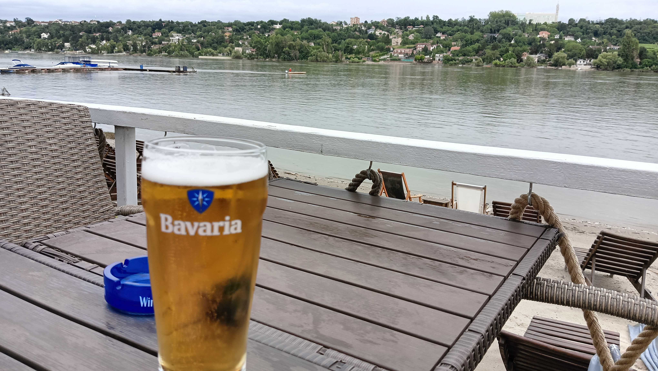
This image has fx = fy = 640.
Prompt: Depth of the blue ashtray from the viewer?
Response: That's 0.640m.

